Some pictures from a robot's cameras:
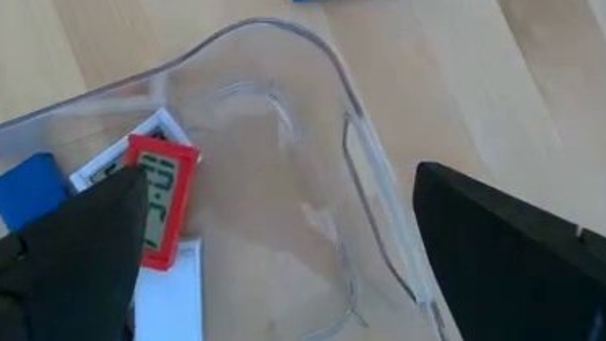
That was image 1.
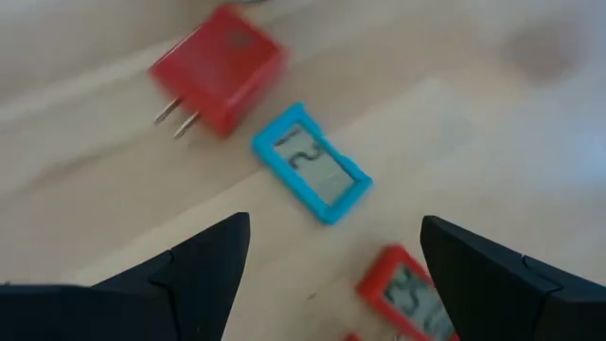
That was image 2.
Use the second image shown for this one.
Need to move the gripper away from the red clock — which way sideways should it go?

left

